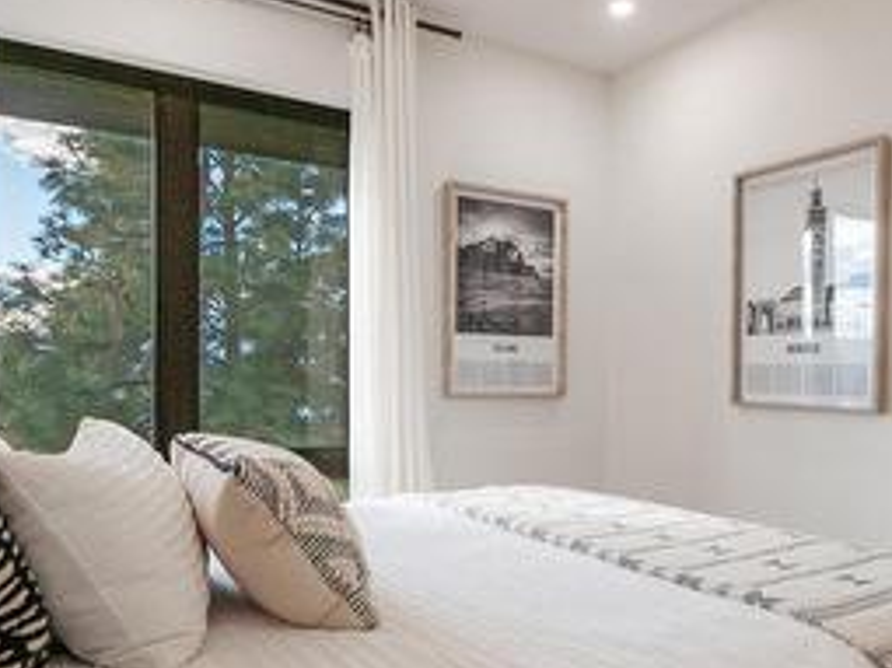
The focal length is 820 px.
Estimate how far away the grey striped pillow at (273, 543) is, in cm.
114.8
